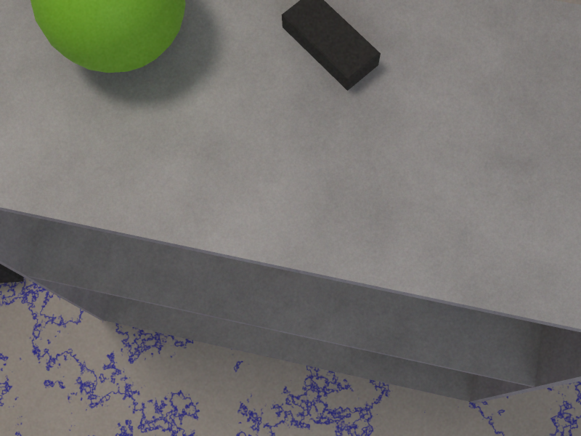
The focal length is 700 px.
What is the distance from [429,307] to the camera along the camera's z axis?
2.064 feet

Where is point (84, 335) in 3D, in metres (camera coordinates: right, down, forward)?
(-0.262, 0.150, 0.895)

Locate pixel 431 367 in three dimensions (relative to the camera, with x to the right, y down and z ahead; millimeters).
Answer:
(173, 184, 864)

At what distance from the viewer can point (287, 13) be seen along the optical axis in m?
0.41

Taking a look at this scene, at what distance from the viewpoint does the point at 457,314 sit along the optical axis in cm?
62.7

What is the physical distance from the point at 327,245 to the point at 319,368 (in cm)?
51.8

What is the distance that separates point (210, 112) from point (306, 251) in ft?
0.33

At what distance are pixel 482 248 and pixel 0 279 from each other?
2.320 ft

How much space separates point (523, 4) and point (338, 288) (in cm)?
30.2

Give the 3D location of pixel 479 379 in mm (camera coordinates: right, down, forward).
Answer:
(222, 189, 823)

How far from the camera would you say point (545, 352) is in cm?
59.5

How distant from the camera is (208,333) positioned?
34.81 inches

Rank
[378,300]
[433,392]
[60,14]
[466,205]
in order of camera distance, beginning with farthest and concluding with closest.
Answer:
[433,392]
[378,300]
[466,205]
[60,14]

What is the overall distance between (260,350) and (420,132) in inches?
20.94

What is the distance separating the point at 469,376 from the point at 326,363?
6.91 inches

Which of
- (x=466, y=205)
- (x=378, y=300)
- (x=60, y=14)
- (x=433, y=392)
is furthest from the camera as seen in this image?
(x=433, y=392)

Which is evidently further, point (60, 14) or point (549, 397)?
point (549, 397)

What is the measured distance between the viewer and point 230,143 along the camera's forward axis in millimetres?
403

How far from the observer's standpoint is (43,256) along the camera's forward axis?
65.3cm

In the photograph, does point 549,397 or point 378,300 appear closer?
point 378,300

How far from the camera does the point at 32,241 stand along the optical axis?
25.38 inches

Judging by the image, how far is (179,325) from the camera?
888 mm

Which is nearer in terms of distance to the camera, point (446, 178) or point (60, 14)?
point (60, 14)
